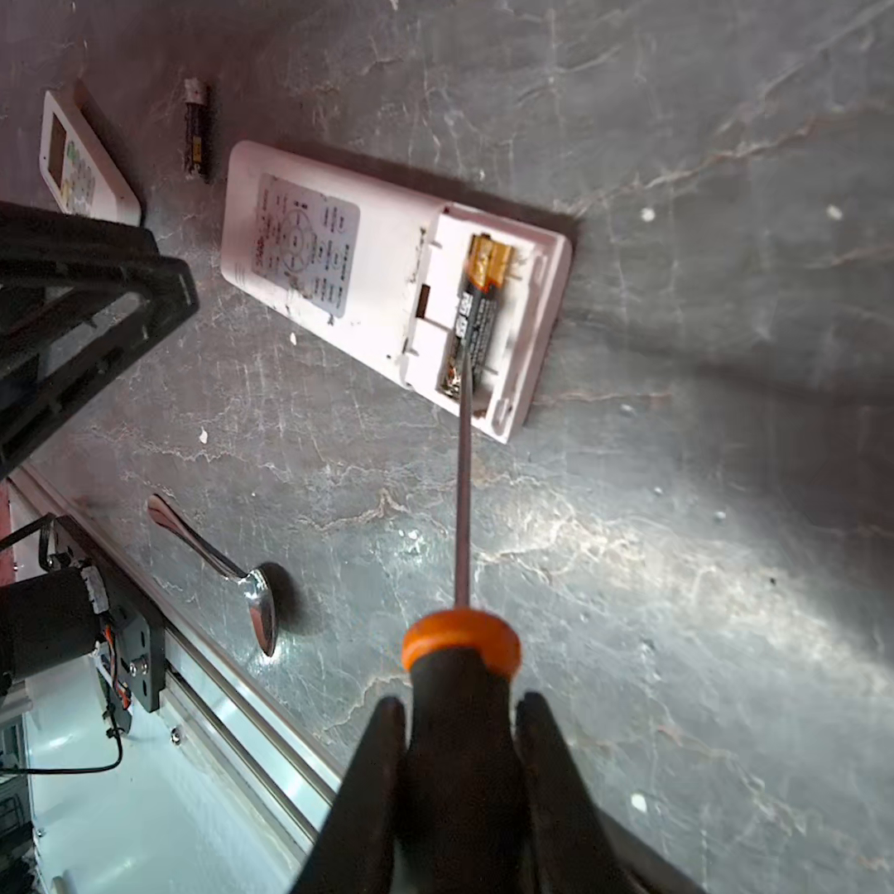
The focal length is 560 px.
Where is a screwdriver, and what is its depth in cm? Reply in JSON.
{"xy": [463, 789], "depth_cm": 7.3}
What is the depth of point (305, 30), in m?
0.212
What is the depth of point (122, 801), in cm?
46.2
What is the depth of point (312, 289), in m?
0.198
